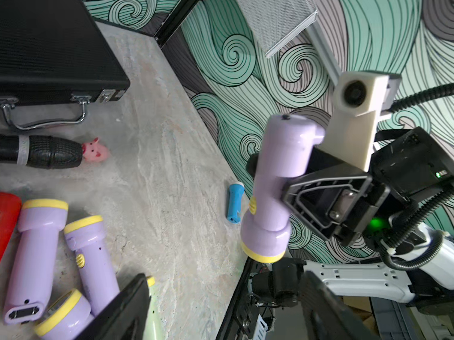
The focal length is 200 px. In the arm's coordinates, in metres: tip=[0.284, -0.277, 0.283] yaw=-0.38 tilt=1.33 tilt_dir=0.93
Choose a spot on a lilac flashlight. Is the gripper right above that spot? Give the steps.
Lilac flashlight: at (43, 213)
Where the gripper would land: (59, 325)
Gap right in the picture ~ -0.069 m
Gap up in the picture ~ 0.096 m
Picture right, in the arm's axes = (cos(yaw), sin(yaw)) = (cos(-0.38), sin(-0.38)) = (0.929, -0.371)
Picture up, in the arm's axes = (-sin(yaw), cos(yaw)) = (0.371, 0.929)
Move = gap right * picture right + gap up * picture up = -0.069 * (0.929, -0.371) + 0.096 * (0.371, 0.929) = (-0.028, 0.115) m
New position = tip + move = (0.284, -0.277) + (-0.028, 0.115) = (0.256, -0.162) m
Length of the move = sqrt((-0.028)**2 + 0.115**2) = 0.118 m
Lined up (within 0.02 m)? 0.118 >= 0.02, so no
